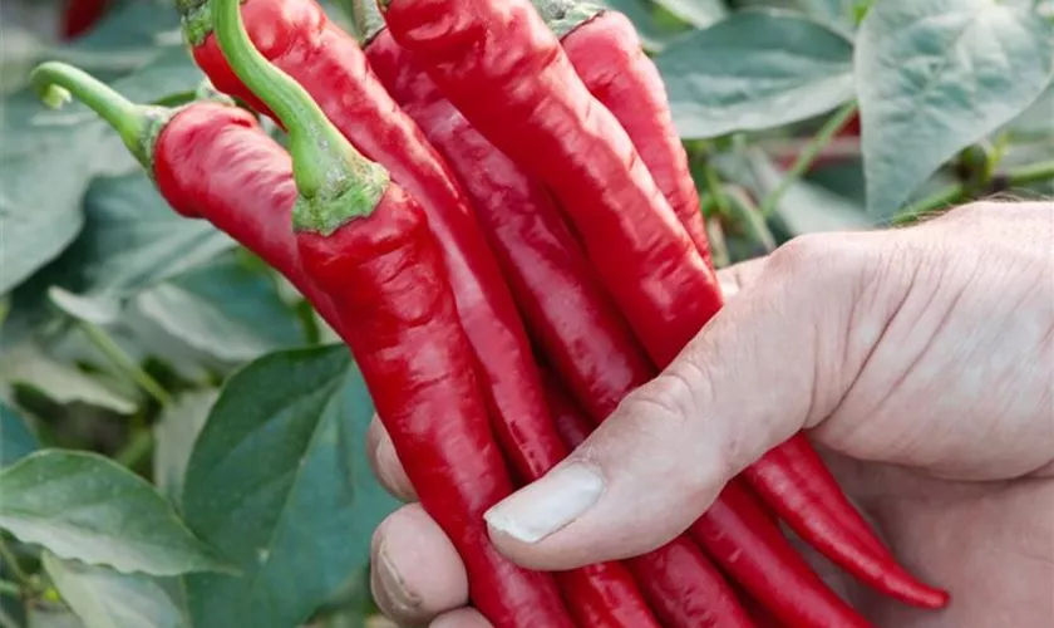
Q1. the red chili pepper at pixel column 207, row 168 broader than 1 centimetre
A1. yes

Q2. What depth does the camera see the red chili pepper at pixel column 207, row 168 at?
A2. ~35.8 centimetres

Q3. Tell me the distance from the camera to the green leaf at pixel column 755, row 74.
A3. ~44.6 centimetres

